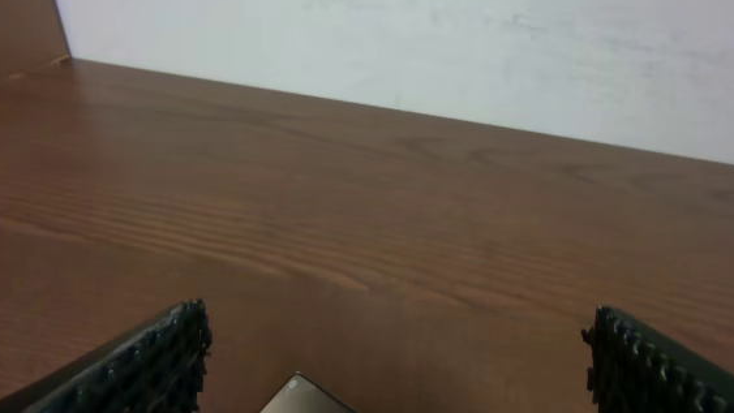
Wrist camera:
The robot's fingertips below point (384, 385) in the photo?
No.
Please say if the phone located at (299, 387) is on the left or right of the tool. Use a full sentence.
In this image, the phone located at (299, 387) sits on the gripper's left.
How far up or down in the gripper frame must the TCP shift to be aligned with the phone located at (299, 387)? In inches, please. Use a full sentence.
The TCP, moving up or down in the tool frame to center on the phone located at (299, 387), needs to go 5.6 in down.
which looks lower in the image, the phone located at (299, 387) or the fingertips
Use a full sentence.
In the image, the phone located at (299, 387) appears lower than the fingertips.
